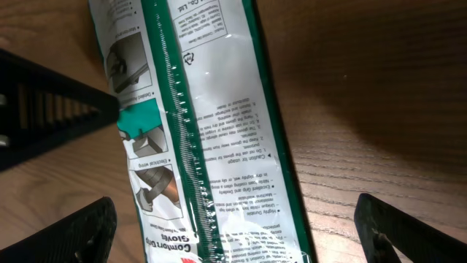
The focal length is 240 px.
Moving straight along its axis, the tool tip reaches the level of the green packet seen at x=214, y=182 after 5 centimeters.
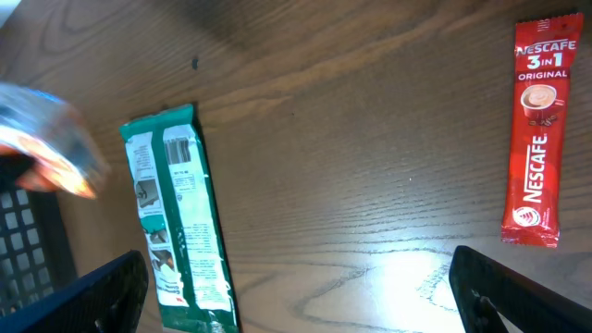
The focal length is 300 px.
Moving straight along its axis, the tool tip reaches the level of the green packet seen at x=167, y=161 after 27 centimeters.
